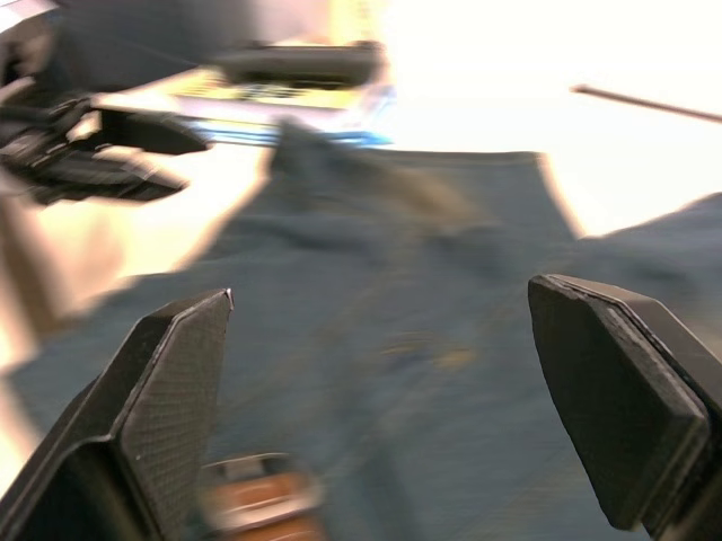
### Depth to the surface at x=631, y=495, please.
65 millimetres.

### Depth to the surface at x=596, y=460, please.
73 millimetres.

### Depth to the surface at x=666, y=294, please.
261 millimetres.

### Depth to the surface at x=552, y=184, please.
386 millimetres.

